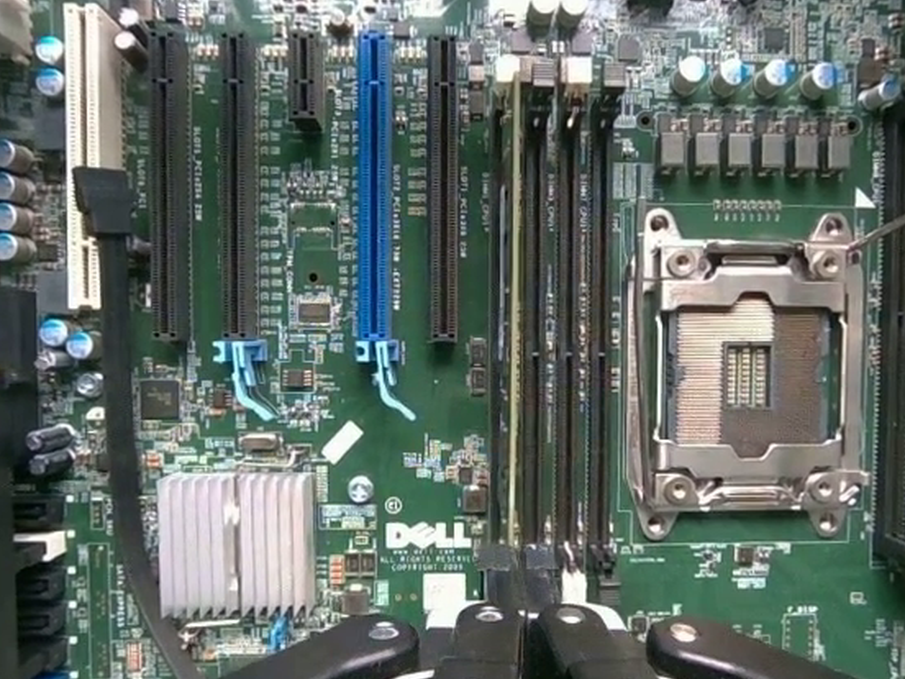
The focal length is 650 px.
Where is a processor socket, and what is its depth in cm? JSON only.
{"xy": [750, 369], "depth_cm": 20.1}
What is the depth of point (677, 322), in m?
0.20
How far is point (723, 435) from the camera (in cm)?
20.1
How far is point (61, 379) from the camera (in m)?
0.20
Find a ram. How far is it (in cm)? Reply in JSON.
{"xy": [518, 297], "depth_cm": 19.8}
